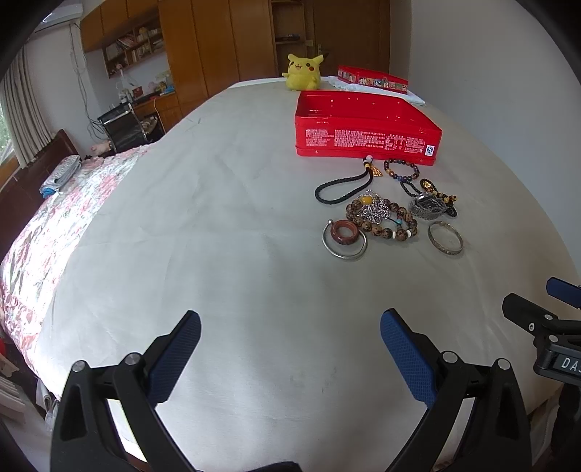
<question>Pick the farther one: the point at (377, 257) or the point at (124, 171).
Options: the point at (124, 171) | the point at (377, 257)</question>
<answer>the point at (124, 171)</answer>
<question>Let me know the depth of the point at (338, 424).
Options: 18.3 centimeters | 11.7 centimeters | 7.5 centimeters</question>
<answer>11.7 centimeters</answer>
<question>Give the depth of the point at (226, 344) relative to the camera.
Options: 23.0 centimeters | 11.4 centimeters | 16.2 centimeters | 32.6 centimeters</question>
<answer>16.2 centimeters</answer>
<question>Please report the distance between the lens and the point at (208, 255).
Options: 70.2 centimeters | 39.3 centimeters | 12.3 centimeters | 22.0 centimeters</question>
<answer>22.0 centimeters</answer>
<question>How far does the point at (343, 126) lie from the point of view of this shot?
Options: 54.5 centimeters | 15.6 centimeters | 102.0 centimeters | 29.1 centimeters</question>
<answer>29.1 centimeters</answer>
